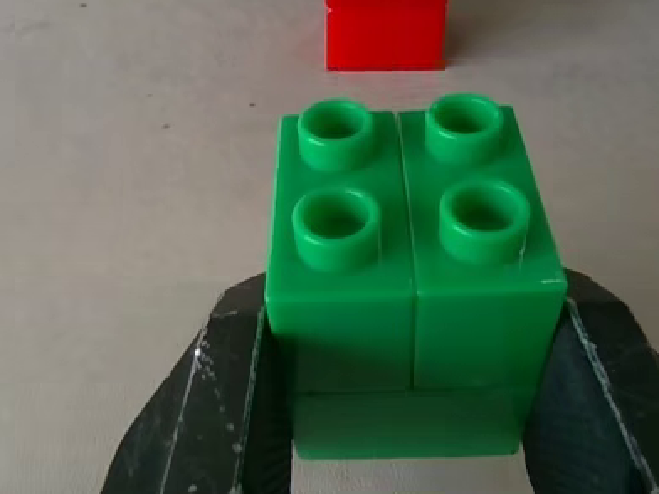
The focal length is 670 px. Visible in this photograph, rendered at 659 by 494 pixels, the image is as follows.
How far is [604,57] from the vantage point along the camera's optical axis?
18.5 centimetres

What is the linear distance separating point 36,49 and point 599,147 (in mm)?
160

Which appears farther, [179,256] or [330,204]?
[179,256]

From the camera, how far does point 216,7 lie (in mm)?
208

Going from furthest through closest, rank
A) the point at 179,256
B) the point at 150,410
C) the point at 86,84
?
the point at 86,84
the point at 179,256
the point at 150,410

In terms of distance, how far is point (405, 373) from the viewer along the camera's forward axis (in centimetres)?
7.9

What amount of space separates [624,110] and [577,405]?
0.407 ft

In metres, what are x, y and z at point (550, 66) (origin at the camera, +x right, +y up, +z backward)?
(0.062, 0.050, -0.184)

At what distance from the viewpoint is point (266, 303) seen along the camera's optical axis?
0.240 ft

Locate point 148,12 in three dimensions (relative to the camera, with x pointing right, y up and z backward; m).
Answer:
(-0.056, 0.073, -0.208)

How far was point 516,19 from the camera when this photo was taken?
0.652 ft

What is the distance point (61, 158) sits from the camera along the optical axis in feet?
0.538

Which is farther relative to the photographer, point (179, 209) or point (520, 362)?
point (179, 209)

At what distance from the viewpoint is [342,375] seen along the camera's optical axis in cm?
8.0

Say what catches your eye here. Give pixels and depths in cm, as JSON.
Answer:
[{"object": "green cube", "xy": [407, 259], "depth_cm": 7.4}]

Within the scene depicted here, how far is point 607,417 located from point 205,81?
0.149 meters

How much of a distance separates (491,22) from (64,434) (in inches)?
6.34

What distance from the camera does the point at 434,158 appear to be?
0.277 feet
